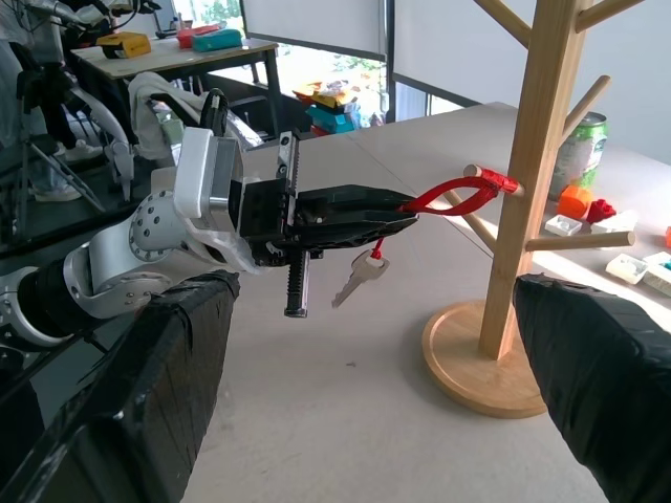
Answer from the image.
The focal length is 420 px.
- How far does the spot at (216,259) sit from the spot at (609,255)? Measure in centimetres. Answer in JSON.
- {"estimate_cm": 45.5}
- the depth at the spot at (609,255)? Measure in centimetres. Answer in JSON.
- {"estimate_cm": 48.4}
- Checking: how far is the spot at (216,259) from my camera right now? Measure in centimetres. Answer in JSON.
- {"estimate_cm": 29.5}
